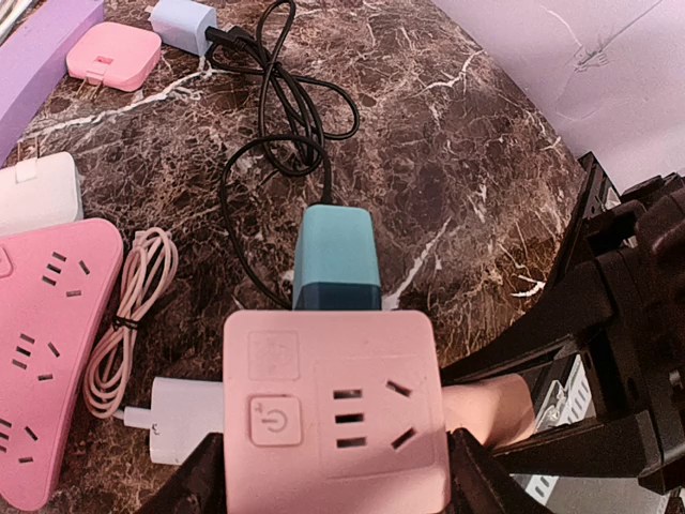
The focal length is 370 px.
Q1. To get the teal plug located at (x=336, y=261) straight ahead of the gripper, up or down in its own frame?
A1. up

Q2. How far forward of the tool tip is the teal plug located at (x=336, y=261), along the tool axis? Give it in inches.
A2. 1.9 in

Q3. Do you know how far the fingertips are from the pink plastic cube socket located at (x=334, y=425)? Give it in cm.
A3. 1.6 cm

